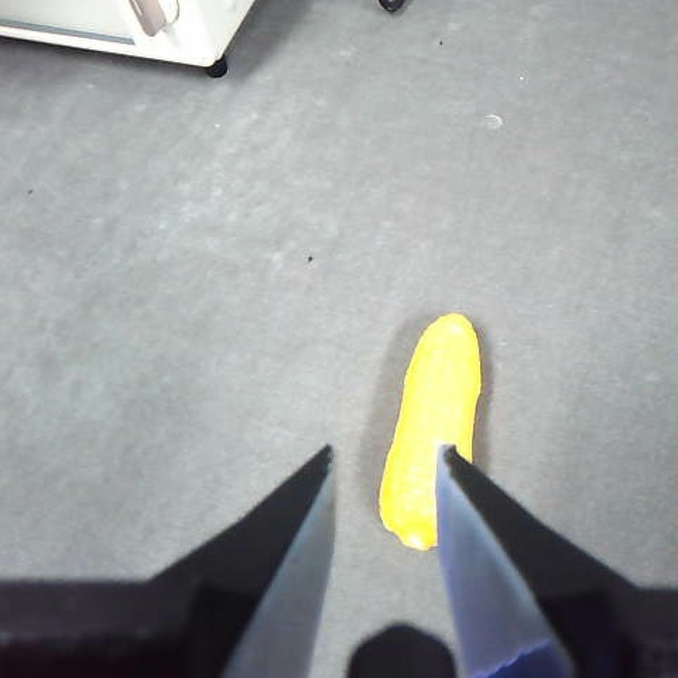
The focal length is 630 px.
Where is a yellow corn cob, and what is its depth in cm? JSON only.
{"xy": [441, 394], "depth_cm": 33.1}
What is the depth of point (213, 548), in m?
0.09
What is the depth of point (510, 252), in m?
0.42
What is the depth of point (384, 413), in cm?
36.9
